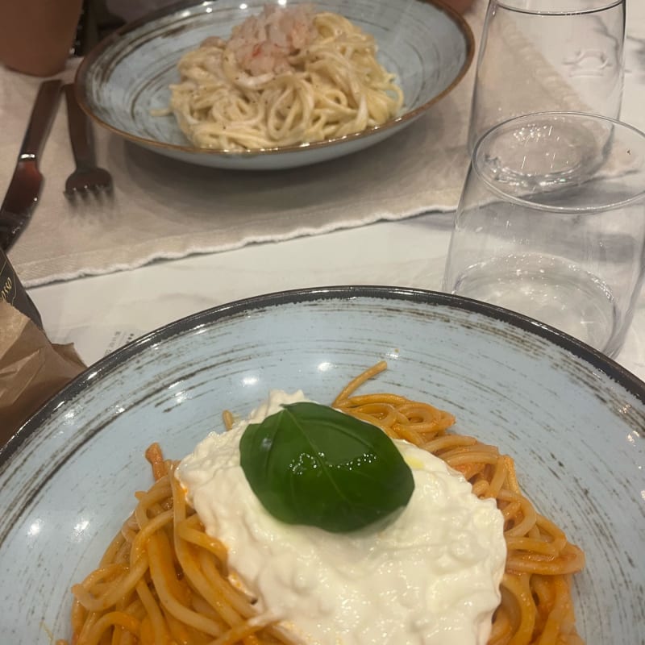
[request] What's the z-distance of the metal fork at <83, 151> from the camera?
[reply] Depth: 81.2 cm.
